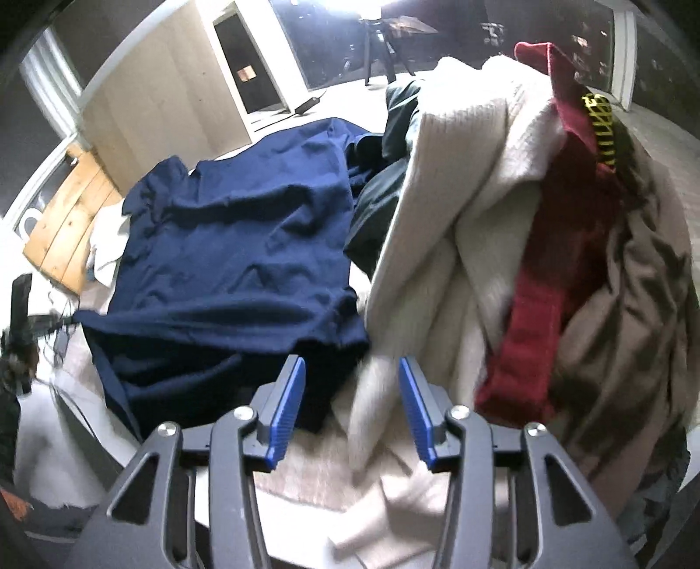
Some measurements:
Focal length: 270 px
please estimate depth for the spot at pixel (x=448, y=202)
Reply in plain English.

Roughly 12.7 cm.

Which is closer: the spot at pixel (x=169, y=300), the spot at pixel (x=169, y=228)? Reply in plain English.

The spot at pixel (x=169, y=300) is the nearer one.

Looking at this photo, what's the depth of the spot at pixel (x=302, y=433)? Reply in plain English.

18.3 cm.

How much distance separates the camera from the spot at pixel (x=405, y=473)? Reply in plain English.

14.7 cm from the camera.

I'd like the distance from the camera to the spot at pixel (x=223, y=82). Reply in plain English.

37.9 cm, roughly.

